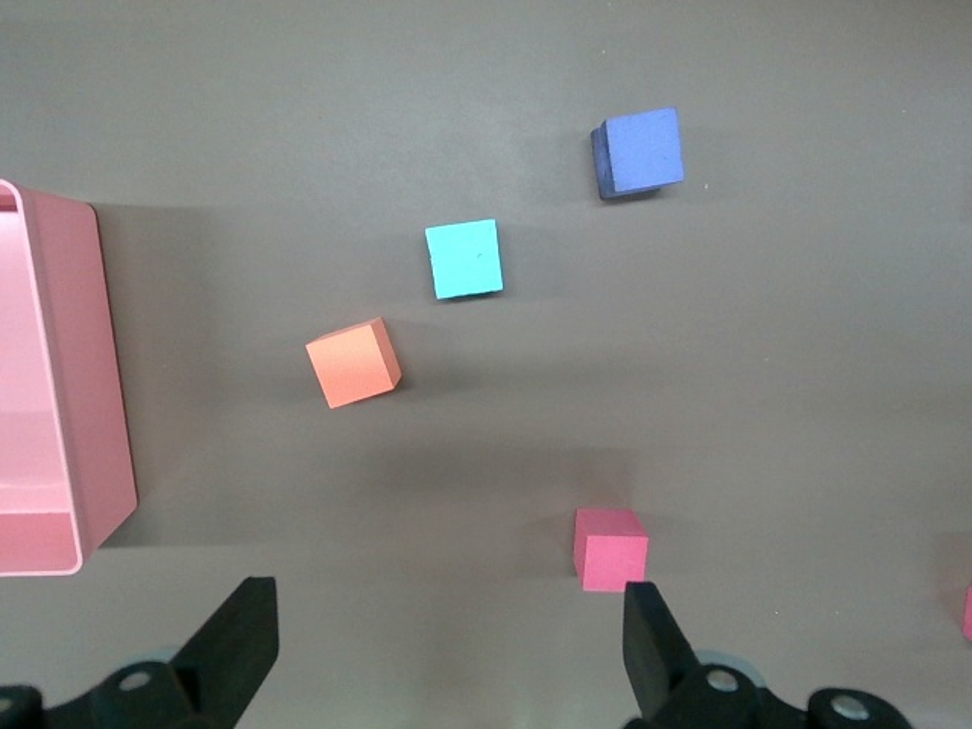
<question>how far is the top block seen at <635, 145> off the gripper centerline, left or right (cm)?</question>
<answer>12.7 right</answer>
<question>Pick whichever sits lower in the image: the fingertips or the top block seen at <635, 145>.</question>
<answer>the fingertips</answer>
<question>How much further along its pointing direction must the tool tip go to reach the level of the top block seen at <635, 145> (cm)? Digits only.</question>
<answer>33.2</answer>
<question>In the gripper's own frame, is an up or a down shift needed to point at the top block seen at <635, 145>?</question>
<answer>up</answer>
